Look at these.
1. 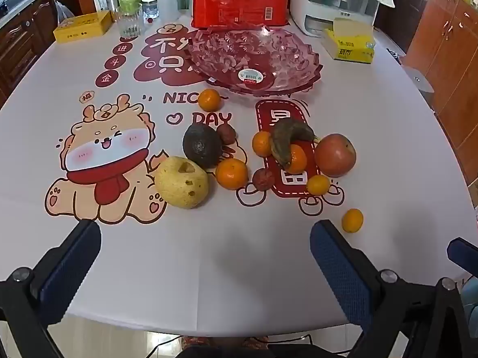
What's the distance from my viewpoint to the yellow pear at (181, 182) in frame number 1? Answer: It's roughly 304mm from the lens.
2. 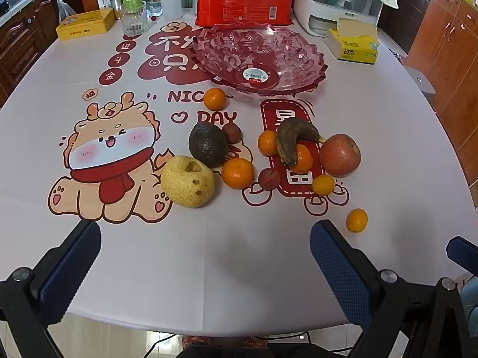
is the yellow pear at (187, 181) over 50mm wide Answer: Yes
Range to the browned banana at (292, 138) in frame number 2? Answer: It's roughly 338mm from the lens.
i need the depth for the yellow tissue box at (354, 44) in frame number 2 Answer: I'd estimate 533mm.
